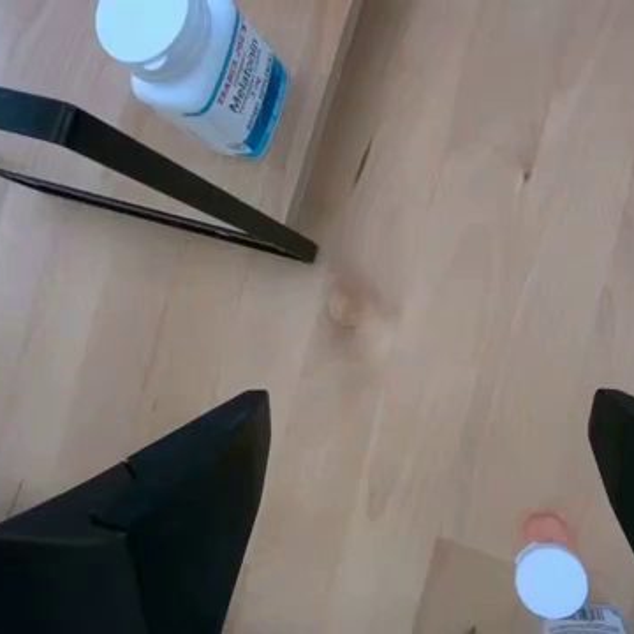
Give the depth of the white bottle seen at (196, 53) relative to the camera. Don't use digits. two hundred fourteen millimetres
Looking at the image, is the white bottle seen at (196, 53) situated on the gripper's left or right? left
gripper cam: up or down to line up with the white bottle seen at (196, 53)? up
